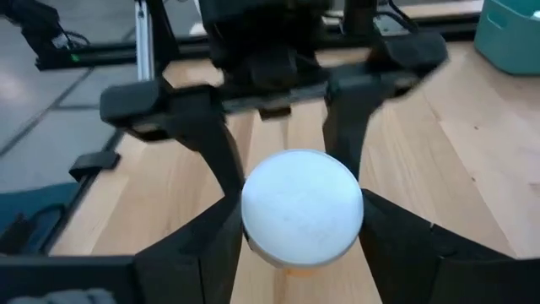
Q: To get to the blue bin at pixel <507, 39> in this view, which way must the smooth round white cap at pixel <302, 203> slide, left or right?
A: right
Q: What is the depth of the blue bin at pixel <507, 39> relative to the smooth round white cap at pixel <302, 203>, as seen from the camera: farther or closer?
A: farther
